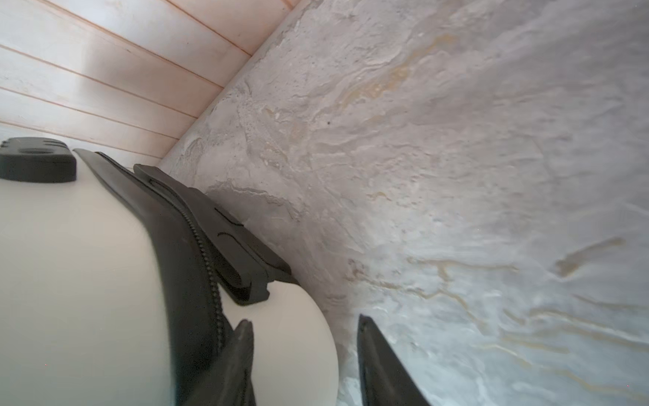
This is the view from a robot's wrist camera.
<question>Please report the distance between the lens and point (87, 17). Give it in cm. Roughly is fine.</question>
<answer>20cm</answer>
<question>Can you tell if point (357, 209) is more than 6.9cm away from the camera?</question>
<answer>Yes</answer>
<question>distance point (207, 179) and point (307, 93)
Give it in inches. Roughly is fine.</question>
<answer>7in</answer>
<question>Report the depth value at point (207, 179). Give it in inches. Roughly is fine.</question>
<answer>12in</answer>
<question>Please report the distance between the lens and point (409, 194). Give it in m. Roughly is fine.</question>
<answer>0.15m</answer>
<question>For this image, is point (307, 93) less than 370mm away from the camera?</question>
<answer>Yes</answer>
